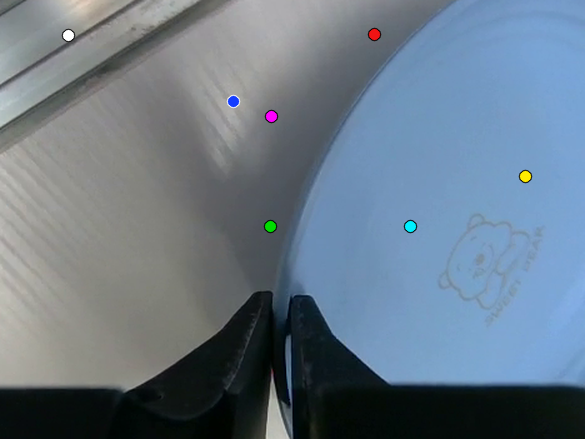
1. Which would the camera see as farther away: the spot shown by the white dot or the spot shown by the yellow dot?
The spot shown by the yellow dot
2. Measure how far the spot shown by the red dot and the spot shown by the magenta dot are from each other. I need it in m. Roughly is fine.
Around 0.04 metres
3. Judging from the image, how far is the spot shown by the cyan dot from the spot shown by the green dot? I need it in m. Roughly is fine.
Around 0.05 metres
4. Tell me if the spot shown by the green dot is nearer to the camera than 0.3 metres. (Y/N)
Y
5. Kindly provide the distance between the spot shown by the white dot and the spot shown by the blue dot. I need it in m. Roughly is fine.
Around 0.05 metres
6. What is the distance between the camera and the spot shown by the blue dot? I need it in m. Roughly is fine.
Around 0.15 metres
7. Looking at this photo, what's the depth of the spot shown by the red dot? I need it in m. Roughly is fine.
Around 0.16 metres
